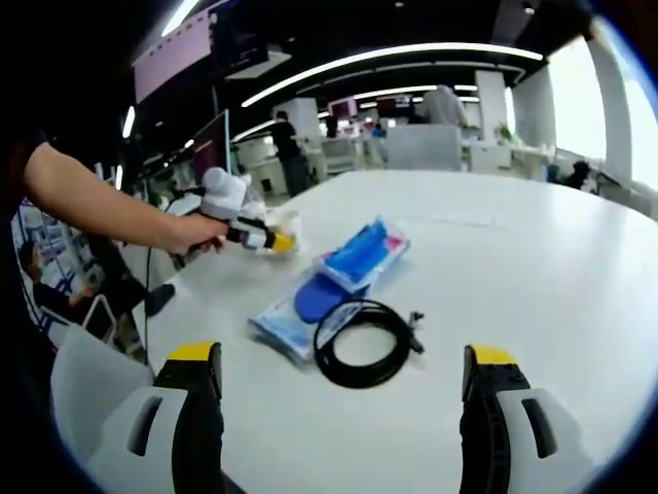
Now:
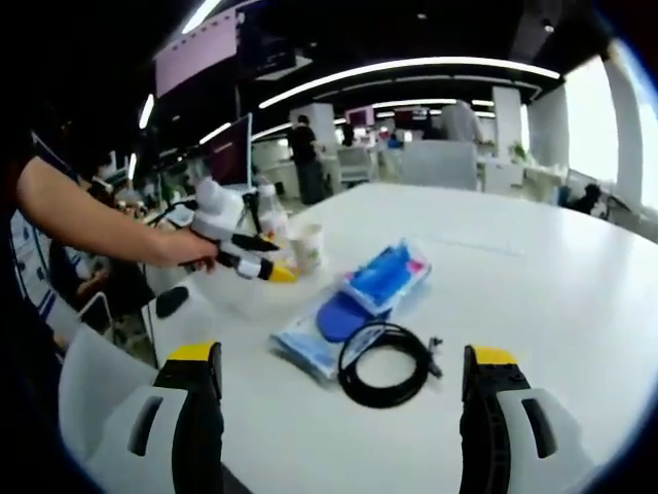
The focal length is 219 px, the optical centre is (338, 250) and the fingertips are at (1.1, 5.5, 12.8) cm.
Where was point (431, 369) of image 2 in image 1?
[413, 345]
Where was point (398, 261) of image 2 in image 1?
[375, 239]
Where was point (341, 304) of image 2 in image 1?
[320, 285]
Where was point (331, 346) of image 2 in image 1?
[307, 326]
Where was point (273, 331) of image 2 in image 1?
[251, 316]
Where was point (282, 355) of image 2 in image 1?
[260, 339]
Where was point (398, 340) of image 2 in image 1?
[377, 316]
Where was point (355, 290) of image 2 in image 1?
[329, 269]
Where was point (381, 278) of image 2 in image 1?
[358, 256]
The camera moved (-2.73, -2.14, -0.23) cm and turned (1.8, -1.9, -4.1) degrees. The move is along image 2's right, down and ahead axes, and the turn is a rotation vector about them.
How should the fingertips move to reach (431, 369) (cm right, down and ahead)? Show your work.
Same point in image 1: (413, 345)
Lens distortion: too large to triangulate
Depth ≈ 19.8 cm
Right of the camera ≈ 10.2 cm
Down from the camera ≈ 13.0 cm
From the fingertips = (right, down, depth) − fingertips = (10.2, 13.0, 19.8) − (1.1, 5.5, 12.8) = (9.1, 7.5, 7.0) cm
Between the fingers? no
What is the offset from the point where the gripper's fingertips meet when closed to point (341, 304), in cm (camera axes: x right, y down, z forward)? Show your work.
Same point in image 1: (320, 285)
Lens distortion: too large to triangulate
Depth ≈ 32.4 cm
Right of the camera = (x − centre x) × depth / focal length = (341 − 338) × 32.4 / 219 = 0.4 cm
Down from the camera = (y − centre y) × depth / focal length = (304 − 250) × 32.4 / 219 = 8.0 cm
From the fingertips = (right, down, depth) − fingertips = (0.4, 8.0, 32.4) − (1.1, 5.5, 12.8) = (-0.7, 2.5, 19.6) cm
Between the fingers? no
